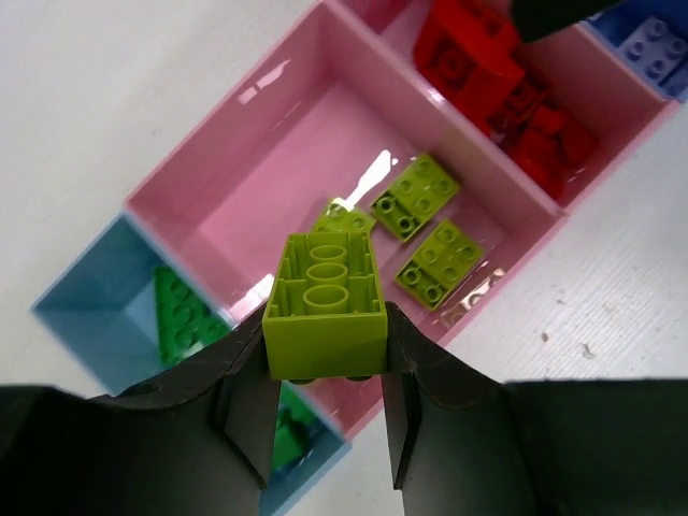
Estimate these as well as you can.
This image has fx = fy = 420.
Determine whether the green lego plate at (424, 187) is narrower than 2 in. Yes or no?
=> yes
How much does the green lego plate at (424, 187) measure along its longest side? In inches, please. Answer in a sentence.
=> I'd guess 1.9 in.
i need the depth for the wide pink tray at (335, 112)
In inches, please. Tell me briefly.
=> Around 10.9 in.
What's the camera's distance to the green brick at (326, 314)? In inches, please. Answer in a sentence.
=> It's about 4.4 in away.
Estimate the distance that separates the wide pink tray at (335, 112) and the green lego plate at (424, 187). In inches, please. Tell me briefly.
=> Around 3.2 in.
